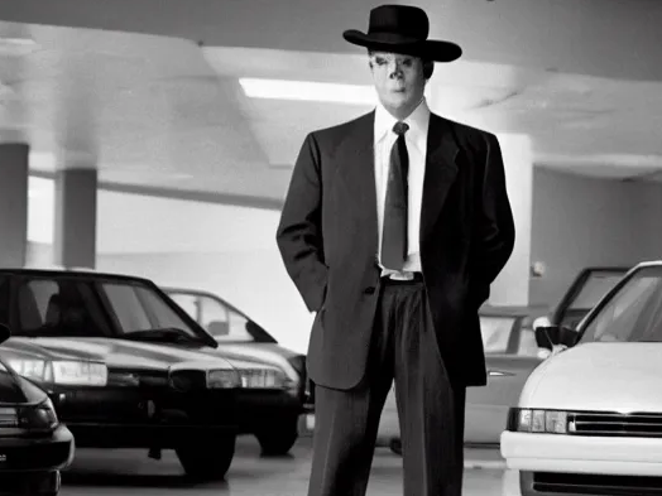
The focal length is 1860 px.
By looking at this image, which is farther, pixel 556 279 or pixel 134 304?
pixel 556 279

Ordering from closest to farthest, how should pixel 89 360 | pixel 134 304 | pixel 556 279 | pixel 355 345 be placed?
pixel 355 345 → pixel 89 360 → pixel 134 304 → pixel 556 279

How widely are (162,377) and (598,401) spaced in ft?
11.8

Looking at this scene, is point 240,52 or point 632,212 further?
point 632,212

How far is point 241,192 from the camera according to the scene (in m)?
21.8

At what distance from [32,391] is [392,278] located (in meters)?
2.86

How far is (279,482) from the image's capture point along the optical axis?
40.3 feet

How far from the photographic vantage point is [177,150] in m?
22.0

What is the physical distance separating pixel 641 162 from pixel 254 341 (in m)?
5.50

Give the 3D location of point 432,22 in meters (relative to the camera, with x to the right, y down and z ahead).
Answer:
(0.89, -1.98, 16.36)

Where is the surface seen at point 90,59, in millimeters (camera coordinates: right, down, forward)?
(-2250, -1761, 17375)

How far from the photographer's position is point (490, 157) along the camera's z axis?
18.2 feet

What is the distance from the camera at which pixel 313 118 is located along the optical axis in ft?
64.9

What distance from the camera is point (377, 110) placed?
555 centimetres

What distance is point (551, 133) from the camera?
1974 centimetres

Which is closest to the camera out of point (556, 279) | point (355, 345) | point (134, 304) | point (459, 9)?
point (355, 345)

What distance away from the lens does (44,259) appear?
74.0 feet

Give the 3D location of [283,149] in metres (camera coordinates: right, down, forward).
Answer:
(-0.55, -1.13, 21.45)

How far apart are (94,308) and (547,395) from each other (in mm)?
4661

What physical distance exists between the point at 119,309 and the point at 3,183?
9.84 m

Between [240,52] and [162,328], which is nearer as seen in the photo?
[162,328]

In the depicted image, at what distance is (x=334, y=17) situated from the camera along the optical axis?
15.7 metres

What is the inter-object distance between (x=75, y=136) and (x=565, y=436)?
550 inches
